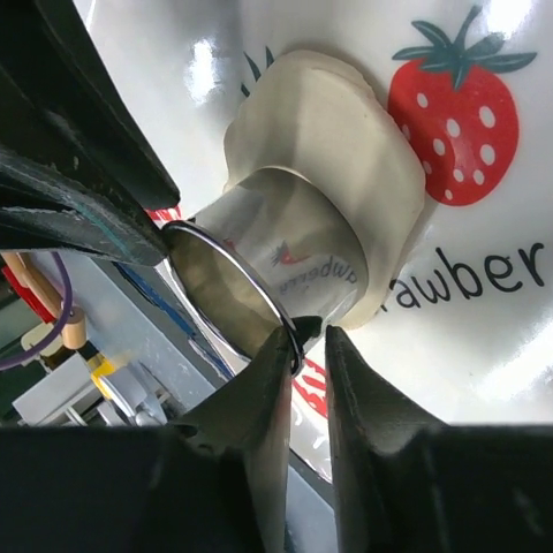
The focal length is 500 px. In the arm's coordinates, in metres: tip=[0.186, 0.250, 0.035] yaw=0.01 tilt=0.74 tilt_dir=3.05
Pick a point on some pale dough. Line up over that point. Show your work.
Pale dough: at (311, 127)
Spot straight below the gripper: (351, 299)
Error right in the picture ≈ -0.019 m
Error up in the picture ≈ 0.052 m
Picture right, in the arm's axes = (cos(yaw), sin(yaw)) = (cos(0.01), sin(0.01)) = (1.000, 0.010)
Picture up, in the arm's axes = (-sin(yaw), cos(yaw)) = (-0.010, 1.000)
Move = error right × picture right + error up × picture up = -0.019 × (1.000, 0.010) + 0.052 × (-0.010, 1.000) = (-0.020, 0.052) m
Target = tip + move = (0.186, 0.250) + (-0.020, 0.052) = (0.166, 0.302) m
Distance to move = √((-0.020)² + 0.052²) = 0.056 m
Lined up before moving (within 0.02 m)? 0.056 ≥ 0.02, so no
